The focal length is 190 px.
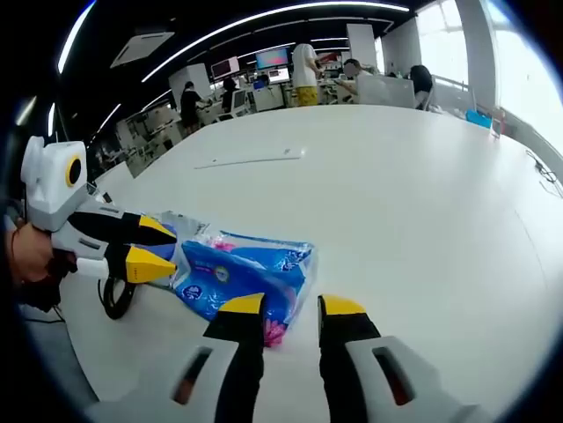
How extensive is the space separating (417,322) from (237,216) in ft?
0.850

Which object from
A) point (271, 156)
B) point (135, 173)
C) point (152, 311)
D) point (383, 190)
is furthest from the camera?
point (135, 173)

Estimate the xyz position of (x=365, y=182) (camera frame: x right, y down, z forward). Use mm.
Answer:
(118, -49, 271)

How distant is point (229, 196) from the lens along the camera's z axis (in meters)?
0.308

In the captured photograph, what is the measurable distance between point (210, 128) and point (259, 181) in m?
0.804

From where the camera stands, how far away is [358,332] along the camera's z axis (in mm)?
67

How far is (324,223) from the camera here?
0.739 feet

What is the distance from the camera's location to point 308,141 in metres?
0.434

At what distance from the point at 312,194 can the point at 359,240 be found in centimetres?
10.5

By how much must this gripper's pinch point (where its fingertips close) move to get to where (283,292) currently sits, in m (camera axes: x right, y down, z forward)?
(-0.017, 0.008, 0.016)

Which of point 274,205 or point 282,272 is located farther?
point 274,205

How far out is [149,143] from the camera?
11.915 feet

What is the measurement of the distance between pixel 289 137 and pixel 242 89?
2.769 m

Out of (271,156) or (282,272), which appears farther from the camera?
(271,156)

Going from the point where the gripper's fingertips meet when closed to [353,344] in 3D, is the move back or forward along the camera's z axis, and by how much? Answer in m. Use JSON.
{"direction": "back", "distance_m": 0.069}

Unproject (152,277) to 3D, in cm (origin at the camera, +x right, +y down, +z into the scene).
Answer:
(-11.8, 5.4, 12.1)

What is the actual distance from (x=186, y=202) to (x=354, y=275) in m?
0.326

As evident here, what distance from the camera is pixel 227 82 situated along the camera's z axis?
2417mm

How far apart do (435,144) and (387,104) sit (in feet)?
3.297

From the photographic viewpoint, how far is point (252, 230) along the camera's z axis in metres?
0.238

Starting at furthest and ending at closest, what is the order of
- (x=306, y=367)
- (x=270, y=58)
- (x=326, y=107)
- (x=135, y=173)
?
1. (x=135, y=173)
2. (x=270, y=58)
3. (x=326, y=107)
4. (x=306, y=367)

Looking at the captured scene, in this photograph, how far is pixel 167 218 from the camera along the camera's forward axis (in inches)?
10.80

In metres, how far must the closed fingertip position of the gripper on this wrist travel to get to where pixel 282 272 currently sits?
0.026

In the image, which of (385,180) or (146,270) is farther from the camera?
(385,180)

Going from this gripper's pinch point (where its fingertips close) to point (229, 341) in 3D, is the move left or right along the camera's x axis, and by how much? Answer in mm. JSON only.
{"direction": "left", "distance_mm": 36}

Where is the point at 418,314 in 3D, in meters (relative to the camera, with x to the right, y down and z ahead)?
(0.115, 0.089, 0.119)

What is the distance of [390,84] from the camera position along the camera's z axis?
970 millimetres
